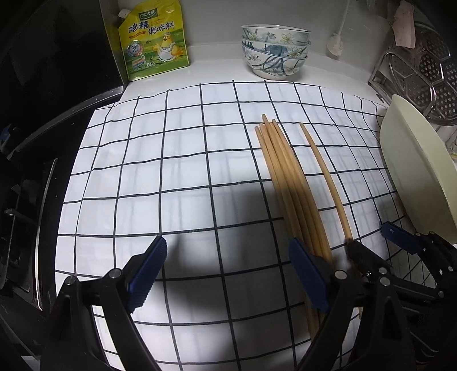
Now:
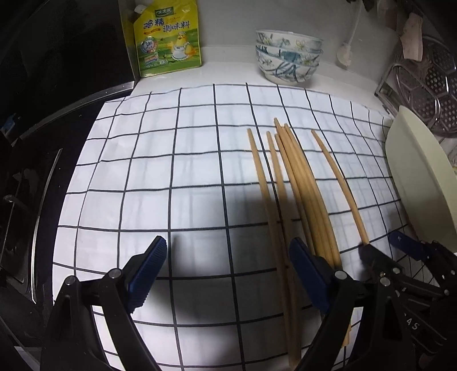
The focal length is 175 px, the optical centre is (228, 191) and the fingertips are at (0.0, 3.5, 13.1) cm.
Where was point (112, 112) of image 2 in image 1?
[102, 120]
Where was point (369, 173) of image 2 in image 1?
[363, 165]
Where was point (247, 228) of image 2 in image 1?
[235, 228]
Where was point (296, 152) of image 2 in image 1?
[284, 148]
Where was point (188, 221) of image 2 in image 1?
[178, 223]
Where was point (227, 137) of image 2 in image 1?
[215, 137]
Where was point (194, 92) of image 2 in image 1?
[181, 93]
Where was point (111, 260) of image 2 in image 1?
[108, 265]
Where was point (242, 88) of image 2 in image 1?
[228, 86]
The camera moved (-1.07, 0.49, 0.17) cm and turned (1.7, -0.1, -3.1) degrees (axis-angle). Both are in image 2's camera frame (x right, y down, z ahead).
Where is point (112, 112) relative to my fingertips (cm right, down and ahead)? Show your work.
Match in image 1: (102, 120)
Lens distortion: too large to triangulate
Depth ~ 18.7 cm
Right of the camera ~ -16.2 cm
Down from the camera ~ -11.0 cm
From the fingertips = (right, down, depth) - fingertips = (-16.2, -11.0, 18.7) - (0.0, 3.5, 13.1) = (-16.2, -14.5, 5.6) cm
Between the fingers? no
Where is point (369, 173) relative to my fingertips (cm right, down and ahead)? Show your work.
Match in image 1: (363, 165)
Lens distortion: too large to triangulate
Depth ~ 17.7 cm
Right of the camera ~ 19.0 cm
Down from the camera ~ -2.4 cm
From the fingertips = (right, down, depth) - fingertips = (19.0, -2.4, 17.7) - (0.0, 3.5, 13.1) = (19.0, -5.9, 4.6) cm
Between the fingers? no
